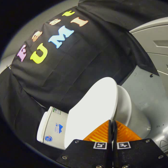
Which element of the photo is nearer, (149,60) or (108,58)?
(149,60)

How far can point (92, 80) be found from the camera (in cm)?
110.7

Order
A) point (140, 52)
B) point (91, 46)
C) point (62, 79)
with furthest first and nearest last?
point (62, 79), point (91, 46), point (140, 52)

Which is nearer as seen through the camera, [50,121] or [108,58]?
[50,121]

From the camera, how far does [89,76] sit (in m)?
1.092

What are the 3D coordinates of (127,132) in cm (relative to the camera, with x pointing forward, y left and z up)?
(7.6, -5.2, -7.6)

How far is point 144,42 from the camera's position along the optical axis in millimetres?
172

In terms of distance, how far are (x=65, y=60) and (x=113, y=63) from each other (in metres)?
0.684

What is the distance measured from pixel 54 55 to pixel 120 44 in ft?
3.120

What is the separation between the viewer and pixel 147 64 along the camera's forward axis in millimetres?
663

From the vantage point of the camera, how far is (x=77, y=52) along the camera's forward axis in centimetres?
100.6

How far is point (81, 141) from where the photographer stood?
0.066 m

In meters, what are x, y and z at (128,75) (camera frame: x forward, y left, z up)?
(1.000, -0.621, 0.145)

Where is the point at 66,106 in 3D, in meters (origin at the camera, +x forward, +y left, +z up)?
(1.248, 0.313, -0.399)

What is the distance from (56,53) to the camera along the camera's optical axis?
1.029 m

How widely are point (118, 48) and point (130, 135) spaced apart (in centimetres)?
117.5

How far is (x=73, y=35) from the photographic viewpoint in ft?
3.074

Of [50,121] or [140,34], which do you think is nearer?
[140,34]

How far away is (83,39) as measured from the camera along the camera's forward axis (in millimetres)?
943

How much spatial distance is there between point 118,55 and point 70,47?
0.673m

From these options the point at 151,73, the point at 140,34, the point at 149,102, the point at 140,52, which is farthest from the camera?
the point at 140,52

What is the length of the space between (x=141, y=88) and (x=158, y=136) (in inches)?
20.30

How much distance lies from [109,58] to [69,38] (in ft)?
2.219
